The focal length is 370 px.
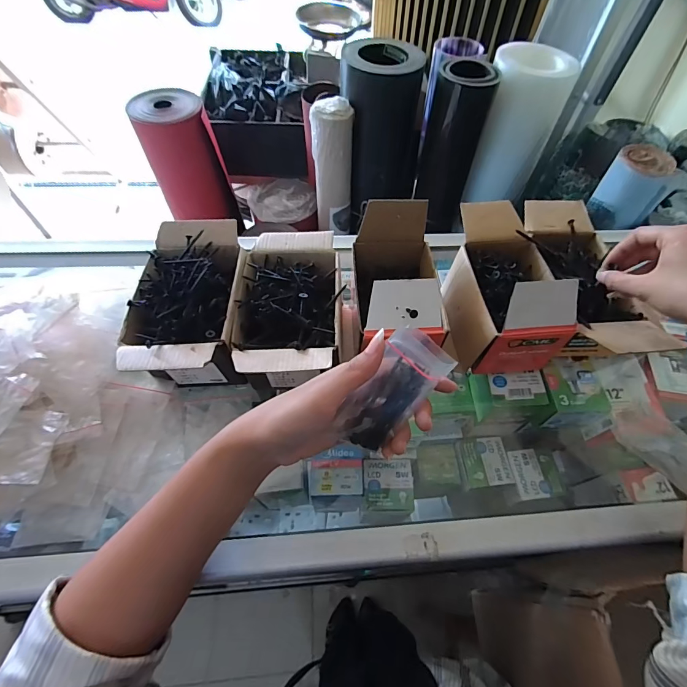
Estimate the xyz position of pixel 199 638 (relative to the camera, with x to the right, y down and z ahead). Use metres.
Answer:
(-0.624, 1.287, 1.692)

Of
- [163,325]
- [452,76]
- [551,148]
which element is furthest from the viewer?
[551,148]

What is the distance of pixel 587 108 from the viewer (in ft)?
4.44

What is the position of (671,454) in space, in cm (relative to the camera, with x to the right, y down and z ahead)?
(32.3, 10.9, 35.2)

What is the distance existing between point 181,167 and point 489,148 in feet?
3.27

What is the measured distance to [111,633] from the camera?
0.24m

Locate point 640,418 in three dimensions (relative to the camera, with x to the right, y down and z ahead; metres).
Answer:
(0.316, 0.078, 0.382)

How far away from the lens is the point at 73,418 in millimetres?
340

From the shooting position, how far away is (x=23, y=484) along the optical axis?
307mm

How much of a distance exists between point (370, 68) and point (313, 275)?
3.168ft

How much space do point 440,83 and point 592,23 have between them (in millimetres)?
730

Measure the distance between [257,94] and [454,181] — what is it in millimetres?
833

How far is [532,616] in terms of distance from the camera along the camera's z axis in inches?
15.51

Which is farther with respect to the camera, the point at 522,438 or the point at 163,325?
the point at 522,438

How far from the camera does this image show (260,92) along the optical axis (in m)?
1.41

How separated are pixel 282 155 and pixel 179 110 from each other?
0.47 m

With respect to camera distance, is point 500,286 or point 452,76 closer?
point 500,286

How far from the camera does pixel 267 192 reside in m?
1.43

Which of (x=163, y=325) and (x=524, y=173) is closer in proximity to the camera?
(x=163, y=325)

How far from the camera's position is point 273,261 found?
39.2 centimetres

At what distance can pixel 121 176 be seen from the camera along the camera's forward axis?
219.9 cm

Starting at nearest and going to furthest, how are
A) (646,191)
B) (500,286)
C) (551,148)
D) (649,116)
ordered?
(500,286)
(646,191)
(649,116)
(551,148)

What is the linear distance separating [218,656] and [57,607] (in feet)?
6.07
